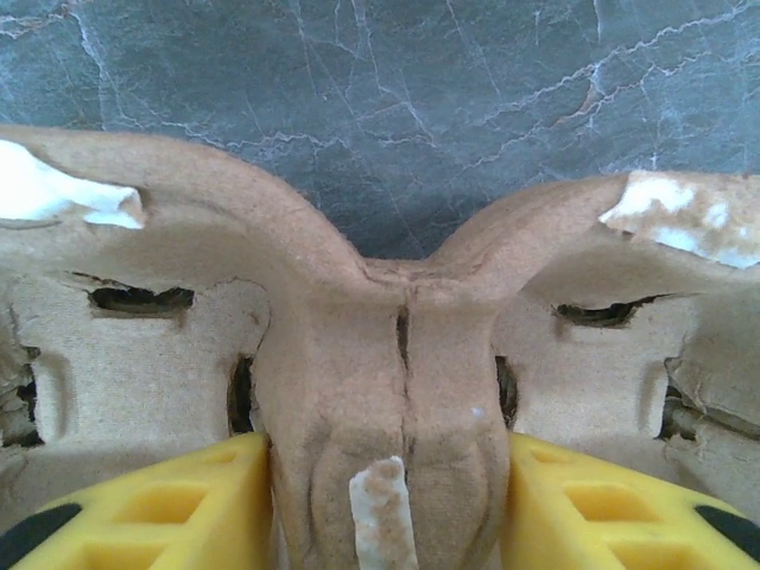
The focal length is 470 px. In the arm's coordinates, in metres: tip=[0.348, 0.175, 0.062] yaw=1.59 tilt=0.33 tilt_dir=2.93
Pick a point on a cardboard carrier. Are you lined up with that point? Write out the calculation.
Cardboard carrier: pixel (188, 309)
Where the gripper would land: (386, 455)
Offset right in the image: about -0.039 m
Offset up in the image: about 0.030 m
Image right, in the arm's axes = (cos(yaw), sin(yaw)) = (cos(1.59), sin(1.59)) = (-0.019, 1.000)
Image up, in the arm's axes = (-sin(yaw), cos(yaw)) = (-1.000, -0.019)
Move = offset right * image right + offset up * image up = -0.039 * (-0.019, 1.000) + 0.030 * (-1.000, -0.019) = (-0.029, -0.040) m
Target = tip + move = (0.348, 0.175) + (-0.029, -0.040) = (0.319, 0.135) m
Distance to move = sqrt((-0.029)^2 + (-0.040)^2) = 0.049 m
Lined up (within 0.02 m)? 0.049 >= 0.02, so no
